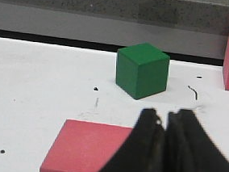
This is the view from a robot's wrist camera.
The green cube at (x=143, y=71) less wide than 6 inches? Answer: Yes
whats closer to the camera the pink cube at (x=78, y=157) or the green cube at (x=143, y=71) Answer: The pink cube
